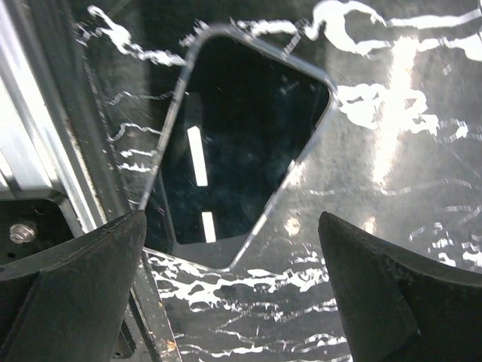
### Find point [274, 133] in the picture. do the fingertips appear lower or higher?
Lower.

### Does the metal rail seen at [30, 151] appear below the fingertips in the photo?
No.

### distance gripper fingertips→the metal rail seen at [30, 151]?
13.1 cm.

